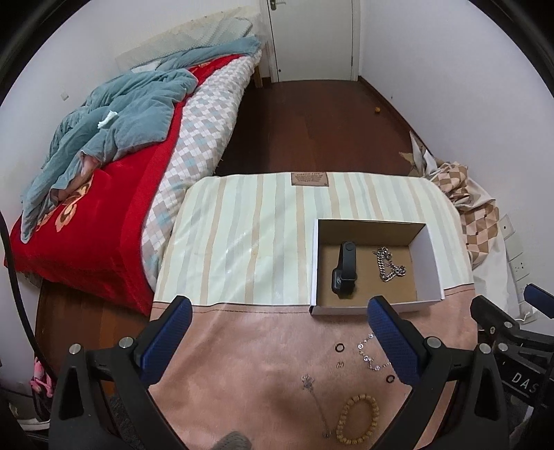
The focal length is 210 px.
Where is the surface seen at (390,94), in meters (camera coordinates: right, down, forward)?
(0.916, -1.149, 1.279)

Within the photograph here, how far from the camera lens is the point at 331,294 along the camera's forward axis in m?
0.305

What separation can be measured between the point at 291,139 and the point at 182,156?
913 millimetres

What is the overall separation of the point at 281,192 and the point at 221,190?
12.9 cm

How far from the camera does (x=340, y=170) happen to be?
1069mm

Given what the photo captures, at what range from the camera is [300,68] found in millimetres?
1704

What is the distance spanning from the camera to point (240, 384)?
0.247 m

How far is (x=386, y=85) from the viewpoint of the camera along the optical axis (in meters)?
1.282

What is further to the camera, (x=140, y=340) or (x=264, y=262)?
(x=264, y=262)

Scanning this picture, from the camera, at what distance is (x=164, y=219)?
15.28 inches

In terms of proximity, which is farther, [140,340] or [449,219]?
[449,219]

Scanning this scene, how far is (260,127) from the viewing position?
1.357 meters

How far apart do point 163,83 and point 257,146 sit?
71.3cm

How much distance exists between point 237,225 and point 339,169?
871 millimetres

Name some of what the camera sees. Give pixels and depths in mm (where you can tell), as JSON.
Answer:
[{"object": "wooden bead bracelet", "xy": [357, 419]}, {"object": "thin pendant necklace", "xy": [315, 398]}, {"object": "thin silver bracelet", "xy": [369, 353]}, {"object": "bed", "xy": [104, 156], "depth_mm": 496}, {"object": "open cardboard box", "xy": [428, 263], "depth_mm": 258}, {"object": "striped cover", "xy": [249, 222], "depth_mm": 385}]

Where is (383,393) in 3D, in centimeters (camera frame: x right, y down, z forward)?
(15.2, 23.0, 21.6)

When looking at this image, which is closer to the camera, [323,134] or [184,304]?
[184,304]

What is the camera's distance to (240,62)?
3.273ft
